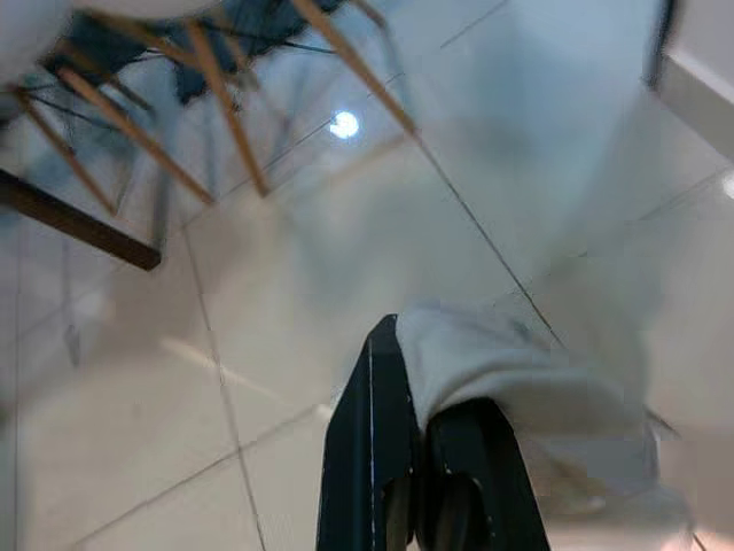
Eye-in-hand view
- Distance (the spot at (500, 178), the white cloth located at (505, 366)): 0.853 m
- depth at the spot at (407, 434): 0.067 m
- the spot at (494, 362) camera range: 0.074 m
- farther target (the white cloth located at (505, 366), the spot at (530, 74)): the spot at (530, 74)
- measured distance the spot at (343, 282) to the spot at (432, 114): 0.400 m
